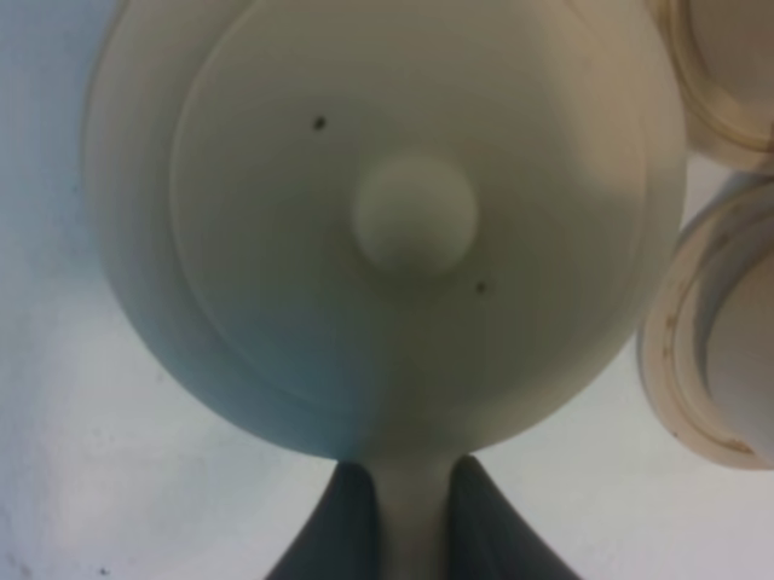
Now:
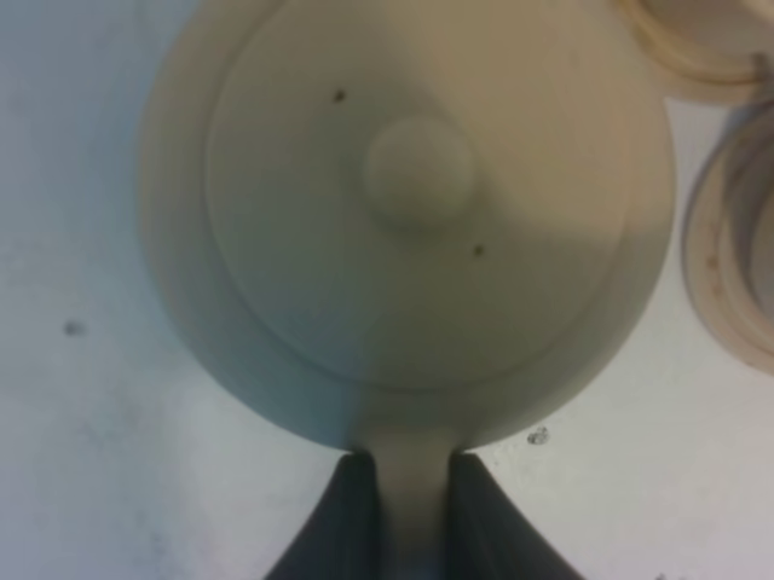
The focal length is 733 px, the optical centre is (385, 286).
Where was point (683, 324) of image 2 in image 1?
[625, 378]
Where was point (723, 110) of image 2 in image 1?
[728, 170]
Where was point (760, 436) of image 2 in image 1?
[663, 508]
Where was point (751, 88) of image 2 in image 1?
[761, 157]
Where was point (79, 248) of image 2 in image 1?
out of view
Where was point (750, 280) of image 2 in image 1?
[701, 351]
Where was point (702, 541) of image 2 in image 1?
out of view
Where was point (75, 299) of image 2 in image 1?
out of view
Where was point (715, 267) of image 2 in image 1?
[672, 328]
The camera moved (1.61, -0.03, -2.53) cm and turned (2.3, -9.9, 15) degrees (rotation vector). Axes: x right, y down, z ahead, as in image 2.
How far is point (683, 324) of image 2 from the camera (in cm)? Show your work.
In image 1: (625, 378)
Lens distortion: small
Corrected for the turn = (625, 378) rotated by (-2.3, 9.9, -15) degrees = (797, 328)
Shift in x = 797 - 683 = 114 px
Pixels from centre = 797 - 385 = 412 px
Depth = (focal length * move right - pixels from centre * move ahead) / shift = (733 * 1.61 - 412 * (-2.53)) / 114 = (1180.13 - (-1042.36)) / 114 = 2222.49 / 114 = 19.5 cm
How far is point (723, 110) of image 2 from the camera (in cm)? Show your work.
In image 1: (728, 170)
Lens distortion: small
Corrected for the turn = (728, 170) rotated by (-2.3, 9.9, -15) degrees = (849, 80)
Shift in x = 849 - 723 = 126 px
Pixels from centre = 849 - 385 = 464 px
Depth = (focal length * move right - pixels from centre * move ahead) / shift = (733 * 1.61 - 464 * (-2.53)) / 126 = (1180.13 - (-1173.92)) / 126 = 2354.05 / 126 = 18.7 cm
